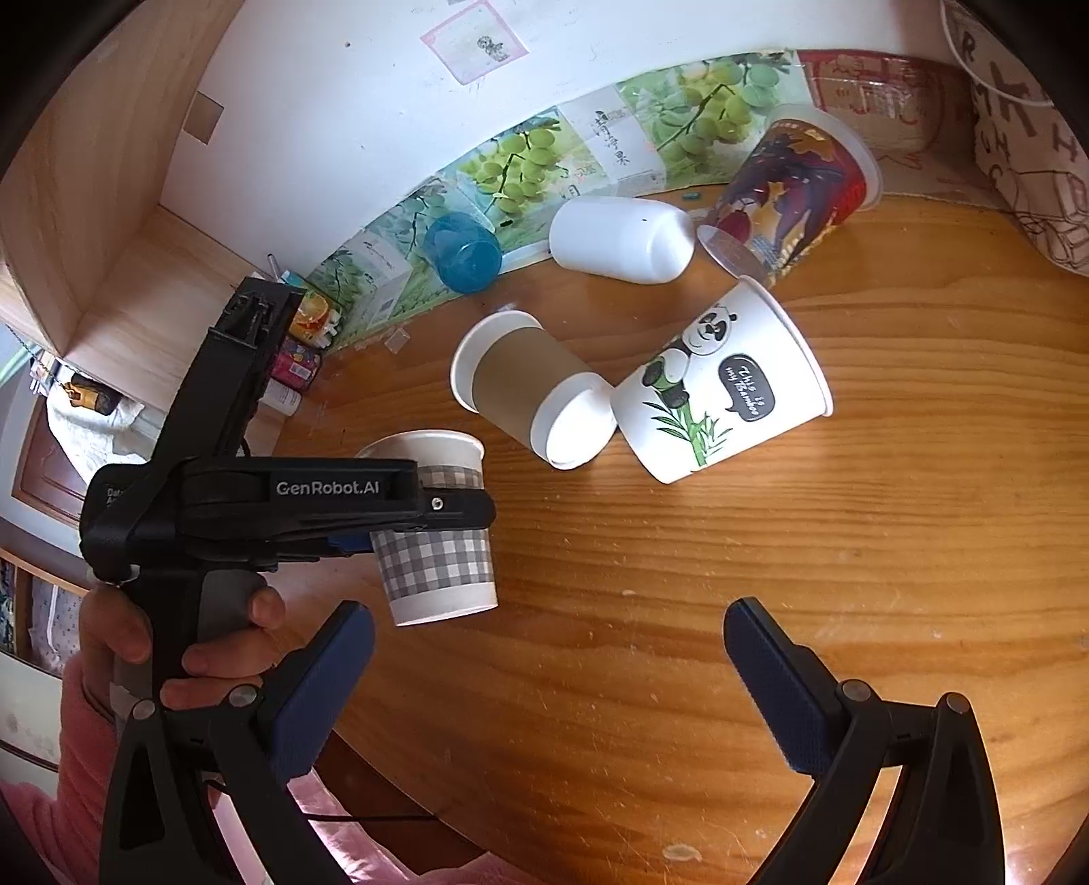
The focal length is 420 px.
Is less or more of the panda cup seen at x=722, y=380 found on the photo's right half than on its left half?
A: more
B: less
A
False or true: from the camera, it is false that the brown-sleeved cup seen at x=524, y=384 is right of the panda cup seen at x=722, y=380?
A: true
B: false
A
